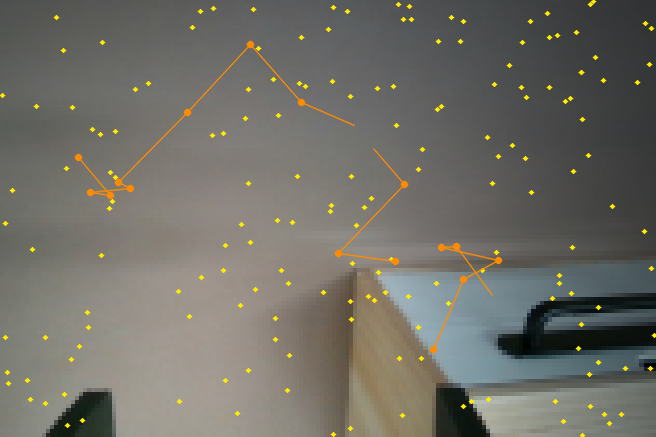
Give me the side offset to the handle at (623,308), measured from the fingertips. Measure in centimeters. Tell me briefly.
Probably 23.3 centimeters right.
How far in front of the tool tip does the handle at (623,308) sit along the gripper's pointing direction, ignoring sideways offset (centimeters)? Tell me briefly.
Around 21.9 centimeters to go.
